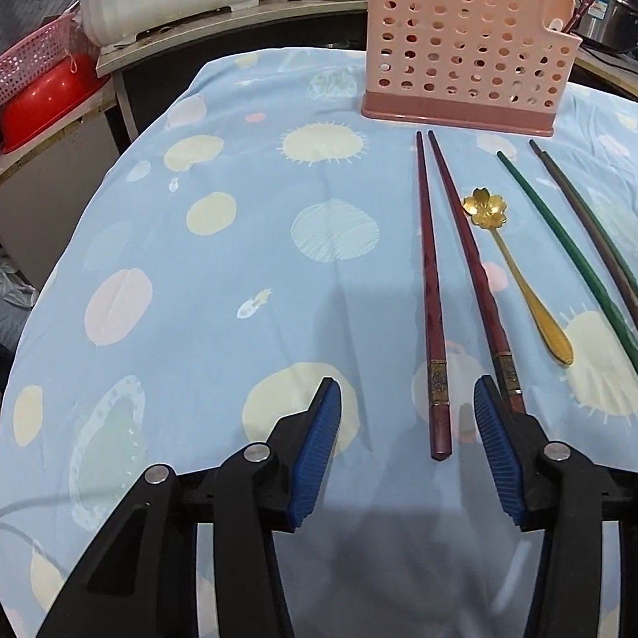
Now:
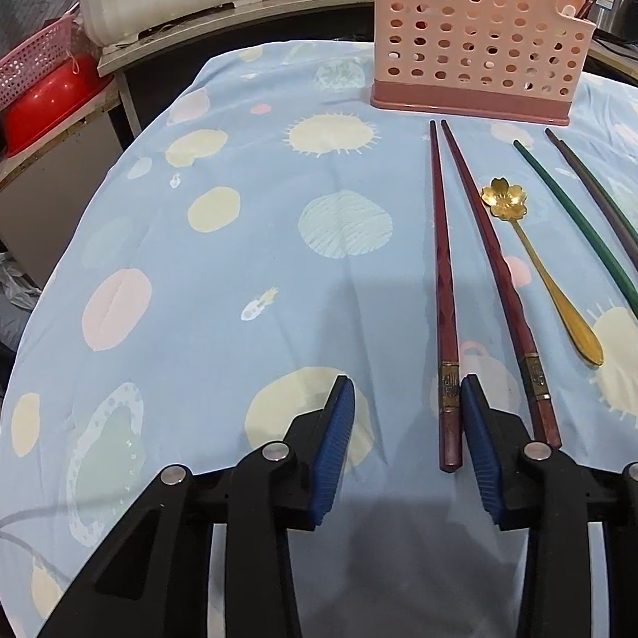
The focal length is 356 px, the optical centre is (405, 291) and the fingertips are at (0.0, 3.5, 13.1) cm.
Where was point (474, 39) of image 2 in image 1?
[462, 53]
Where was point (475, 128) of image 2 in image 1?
[461, 139]
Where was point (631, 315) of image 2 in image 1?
[603, 319]
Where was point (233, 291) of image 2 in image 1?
[229, 293]
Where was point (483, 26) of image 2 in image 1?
[472, 41]
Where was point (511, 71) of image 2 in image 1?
[498, 83]
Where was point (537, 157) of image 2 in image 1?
[519, 167]
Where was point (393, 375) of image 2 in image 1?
[380, 372]
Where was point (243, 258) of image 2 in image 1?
[238, 261]
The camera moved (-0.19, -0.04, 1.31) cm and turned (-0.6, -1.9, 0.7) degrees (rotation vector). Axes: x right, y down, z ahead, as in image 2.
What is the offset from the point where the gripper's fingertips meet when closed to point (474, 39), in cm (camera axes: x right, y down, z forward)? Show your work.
Match in image 1: (462, 53)
Lens distortion: too large to triangulate
Estimated depth: about 22.1 cm
Right of the camera: about 5.4 cm
Down from the camera: about -19.5 cm
Offset = (right, down, depth) - fingertips = (5.4, -19.5, 22.1) - (0.0, 3.5, 13.1) = (5.4, -23.0, 9.0) cm
If I closed now, would that point be between the fingertips? no
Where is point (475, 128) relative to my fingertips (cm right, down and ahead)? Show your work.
Match in image 1: (461, 139)
Lens distortion: too large to triangulate
Estimated depth: about 25.4 cm
Right of the camera: about 5.5 cm
Down from the camera: about -12.8 cm
Offset = (right, down, depth) - fingertips = (5.5, -12.8, 25.4) - (0.0, 3.5, 13.1) = (5.5, -16.3, 12.3) cm
If I closed now, would that point be between the fingertips? no
